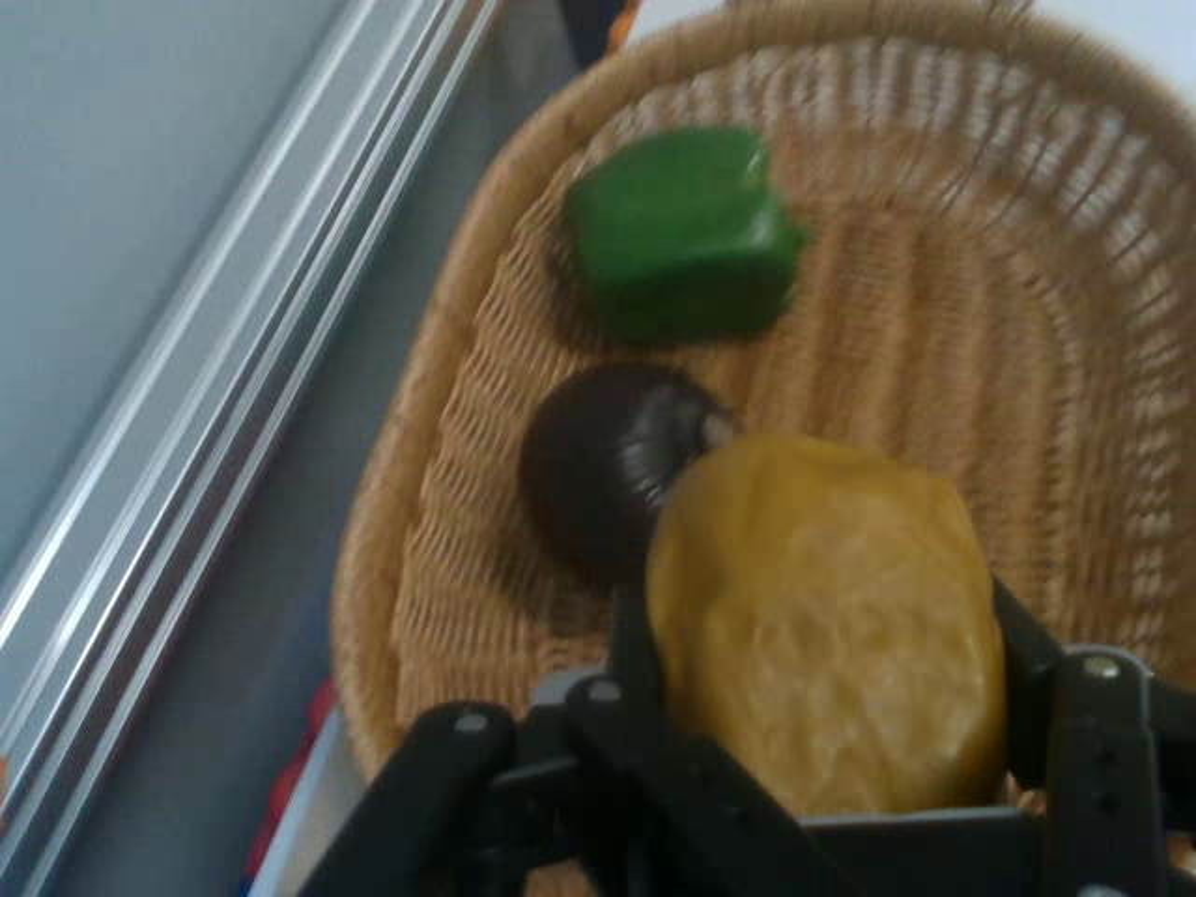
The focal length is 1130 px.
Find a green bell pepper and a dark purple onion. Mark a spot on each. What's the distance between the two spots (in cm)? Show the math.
Green bell pepper: at (684, 234), depth ~ 39.3 cm
Dark purple onion: at (610, 466), depth ~ 34.7 cm
Offset across the image ~ 8.4 cm
Depth offset = 39.3 - 34.7 = 4.6 cm
Distance = sqrt(offset across the image**2 + depth offset**2) = sqrt(8.4**2 + 4.6**2) = 9.6 cm
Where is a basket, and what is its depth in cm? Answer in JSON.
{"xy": [972, 337], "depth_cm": 41.2}
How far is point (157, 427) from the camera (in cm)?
49.6
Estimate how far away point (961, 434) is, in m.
0.395
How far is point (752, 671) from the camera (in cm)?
14.4
